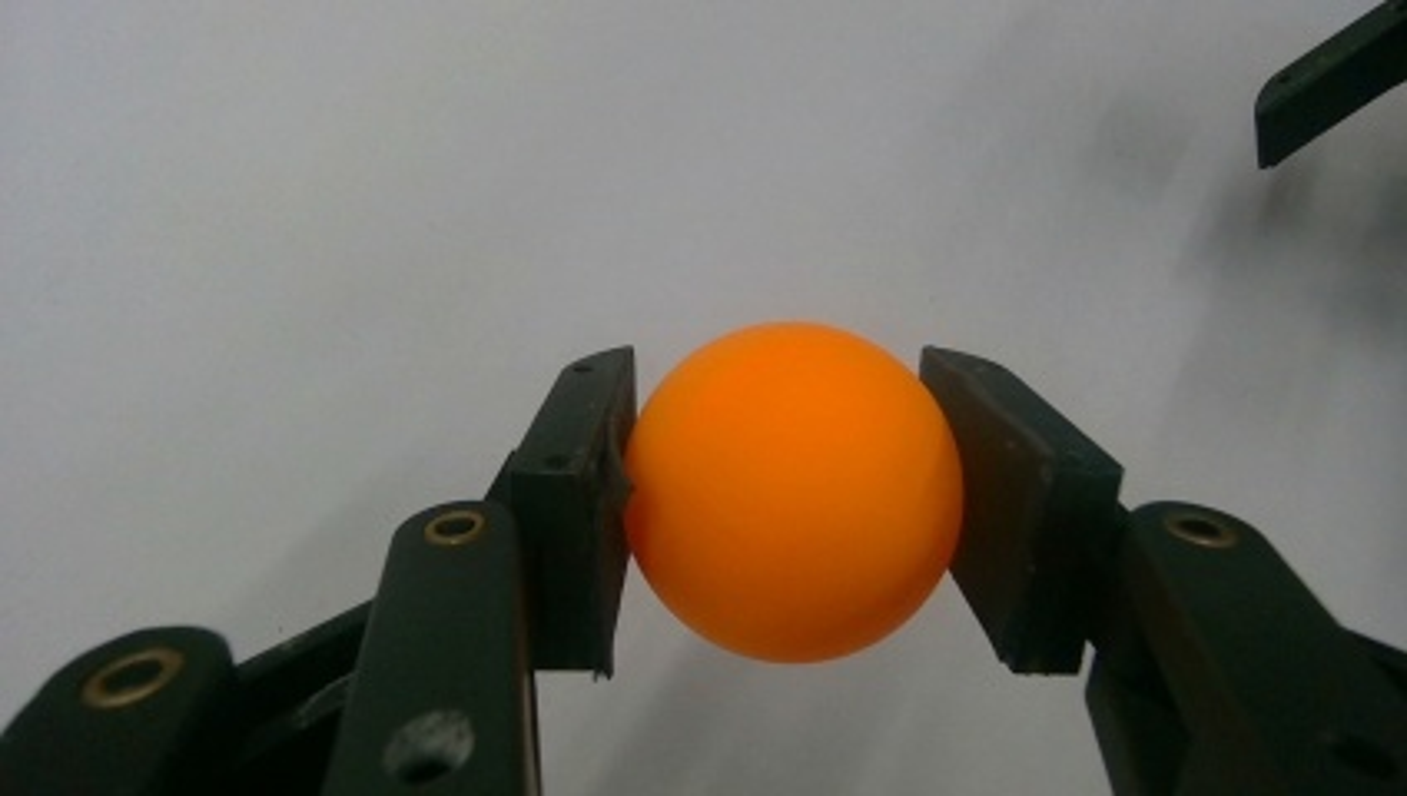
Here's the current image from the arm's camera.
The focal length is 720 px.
open gripper how much for the orange ball (centimeters)?

3.9 cm

